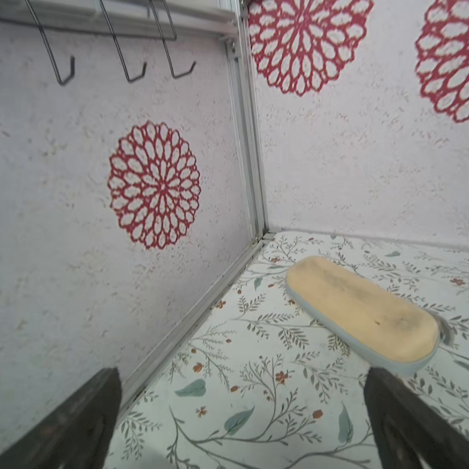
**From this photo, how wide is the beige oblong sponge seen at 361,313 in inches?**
2.9

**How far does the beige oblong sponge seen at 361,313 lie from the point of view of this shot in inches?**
11.0

